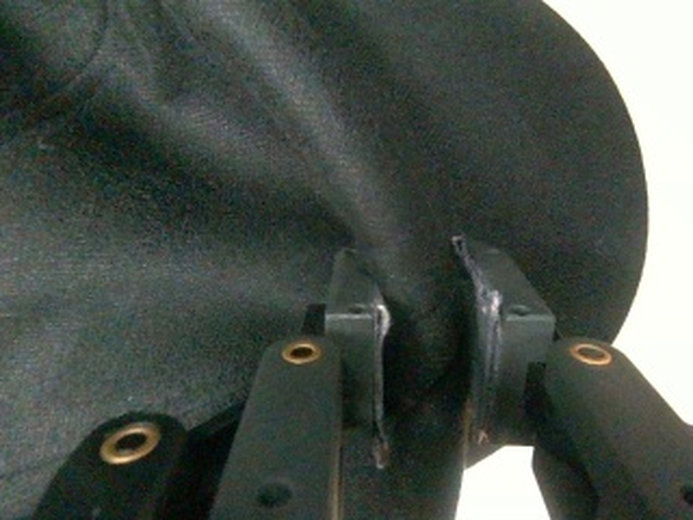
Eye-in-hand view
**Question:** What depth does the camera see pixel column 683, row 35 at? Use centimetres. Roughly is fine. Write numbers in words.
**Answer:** Thirty centimetres.

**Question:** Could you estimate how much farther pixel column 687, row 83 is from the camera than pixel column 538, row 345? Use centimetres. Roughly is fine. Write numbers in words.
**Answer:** Twenty-two centimetres.

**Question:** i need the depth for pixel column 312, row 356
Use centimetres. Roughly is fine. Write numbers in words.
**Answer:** Eight centimetres.

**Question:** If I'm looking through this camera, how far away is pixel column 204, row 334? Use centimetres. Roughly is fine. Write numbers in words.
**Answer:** Fourteen centimetres.

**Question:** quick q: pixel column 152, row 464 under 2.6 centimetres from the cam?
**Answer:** No.

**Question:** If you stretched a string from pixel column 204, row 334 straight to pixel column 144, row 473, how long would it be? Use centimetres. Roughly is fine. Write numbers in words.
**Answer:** Nine centimetres.

